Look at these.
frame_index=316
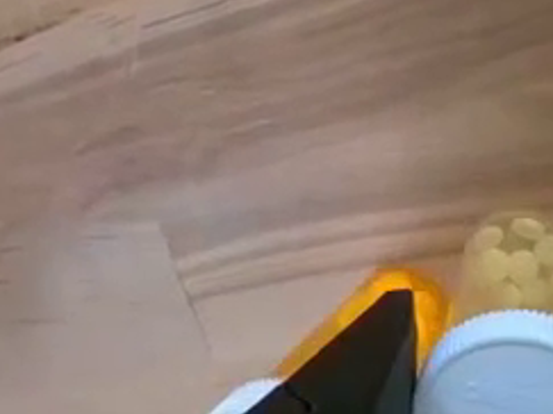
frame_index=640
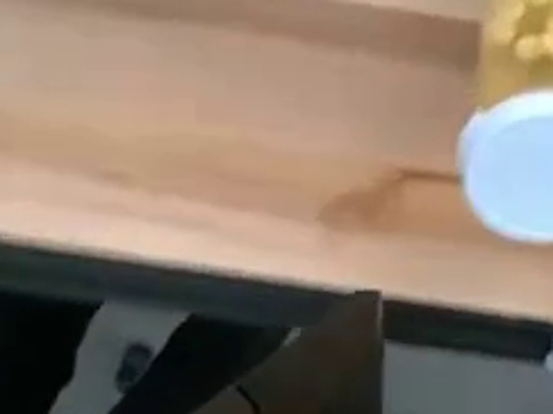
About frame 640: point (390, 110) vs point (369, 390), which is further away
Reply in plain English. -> Point (390, 110) is the farther one.
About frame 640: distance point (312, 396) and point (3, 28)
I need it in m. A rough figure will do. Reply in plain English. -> Best guess: 0.15 m.
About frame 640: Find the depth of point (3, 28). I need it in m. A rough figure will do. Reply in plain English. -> Looks like 0.20 m.
